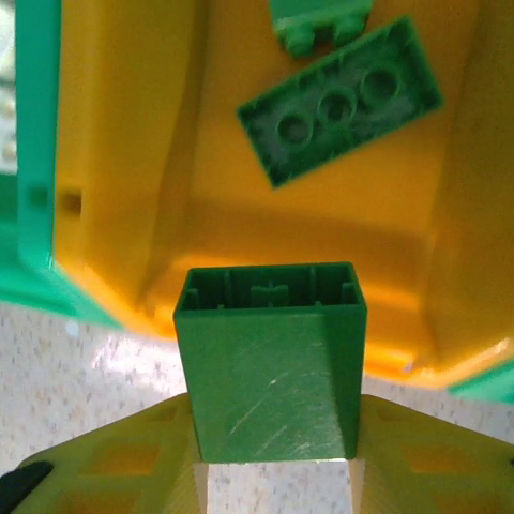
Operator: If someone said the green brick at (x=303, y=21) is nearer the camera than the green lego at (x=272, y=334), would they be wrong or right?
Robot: wrong
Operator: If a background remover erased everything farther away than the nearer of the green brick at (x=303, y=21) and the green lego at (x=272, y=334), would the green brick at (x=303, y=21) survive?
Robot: no
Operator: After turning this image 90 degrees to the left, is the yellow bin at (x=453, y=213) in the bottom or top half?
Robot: top
